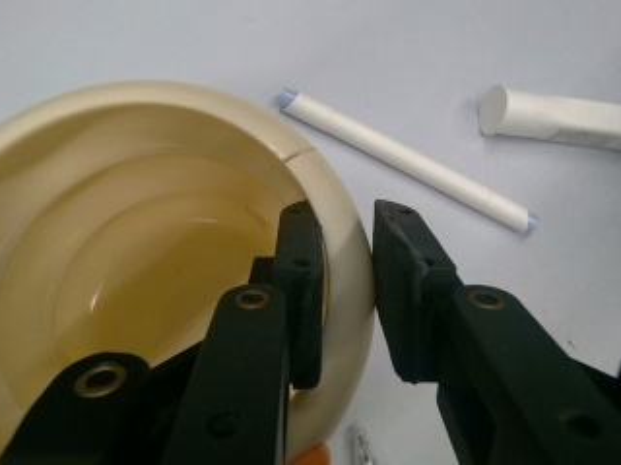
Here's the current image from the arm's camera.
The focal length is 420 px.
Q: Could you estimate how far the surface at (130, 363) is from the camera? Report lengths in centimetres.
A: Approx. 6.3 cm
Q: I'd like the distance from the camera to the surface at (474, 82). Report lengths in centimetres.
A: Approx. 24.5 cm
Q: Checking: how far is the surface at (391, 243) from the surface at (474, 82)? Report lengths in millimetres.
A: Approx. 193 mm
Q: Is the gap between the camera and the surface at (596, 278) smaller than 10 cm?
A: No
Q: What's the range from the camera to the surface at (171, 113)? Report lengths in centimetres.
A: Approx. 11.5 cm
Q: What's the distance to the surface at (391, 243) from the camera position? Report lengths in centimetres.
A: Approx. 9.4 cm
